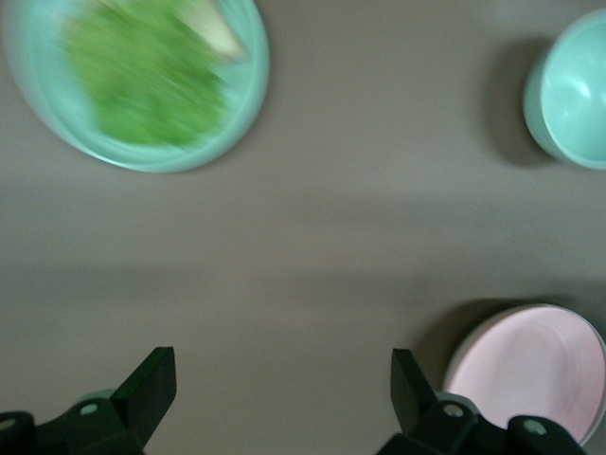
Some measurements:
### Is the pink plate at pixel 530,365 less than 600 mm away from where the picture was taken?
yes

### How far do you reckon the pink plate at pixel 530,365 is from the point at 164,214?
~415 mm

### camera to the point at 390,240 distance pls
~379 mm

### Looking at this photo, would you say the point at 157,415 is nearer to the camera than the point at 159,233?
yes

